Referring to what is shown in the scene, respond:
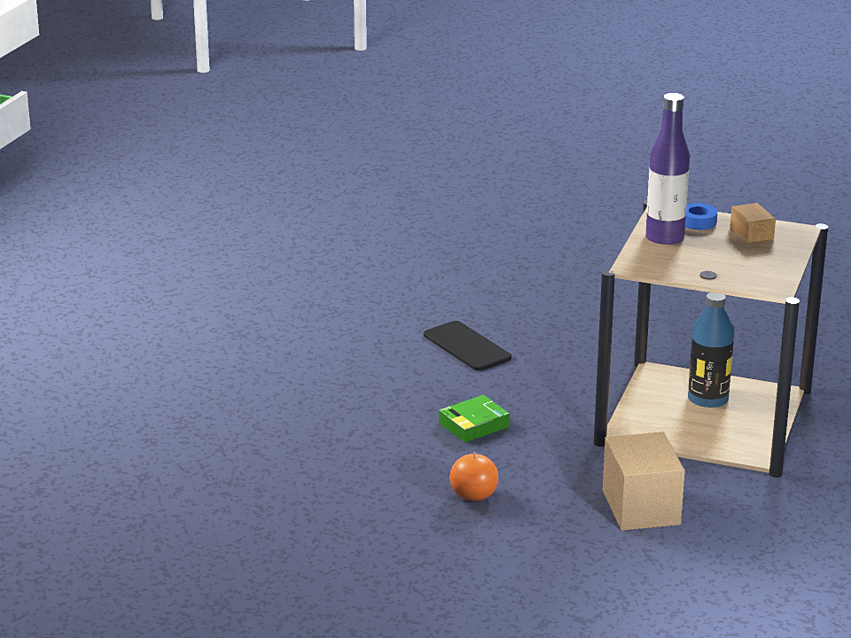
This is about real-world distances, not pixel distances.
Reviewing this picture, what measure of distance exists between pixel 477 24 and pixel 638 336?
66.92 inches

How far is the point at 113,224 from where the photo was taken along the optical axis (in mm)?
3892

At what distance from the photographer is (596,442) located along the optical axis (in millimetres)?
3180

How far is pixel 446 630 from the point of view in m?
2.758

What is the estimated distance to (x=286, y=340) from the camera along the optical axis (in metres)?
3.483

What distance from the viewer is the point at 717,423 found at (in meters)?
3.230

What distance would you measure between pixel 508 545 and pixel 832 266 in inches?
43.47

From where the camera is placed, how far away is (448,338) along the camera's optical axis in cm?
347.3

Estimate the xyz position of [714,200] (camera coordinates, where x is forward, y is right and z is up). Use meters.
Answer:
(3.997, 0.565, 0.232)

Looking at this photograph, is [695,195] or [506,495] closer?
[506,495]

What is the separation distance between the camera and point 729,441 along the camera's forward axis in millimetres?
3180

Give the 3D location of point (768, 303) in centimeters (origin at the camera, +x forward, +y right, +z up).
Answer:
(361.0, 60.6, 2.7)

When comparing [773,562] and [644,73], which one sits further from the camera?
[644,73]

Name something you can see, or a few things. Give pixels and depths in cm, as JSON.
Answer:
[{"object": "box", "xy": [473, 418], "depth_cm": 320.4}, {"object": "phone", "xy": [467, 346], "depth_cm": 345.1}]

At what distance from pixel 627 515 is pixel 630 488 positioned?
0.045m

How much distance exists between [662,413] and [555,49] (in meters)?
1.681

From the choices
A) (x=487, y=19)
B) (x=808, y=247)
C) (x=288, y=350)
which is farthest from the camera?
(x=487, y=19)

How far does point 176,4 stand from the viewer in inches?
197.34
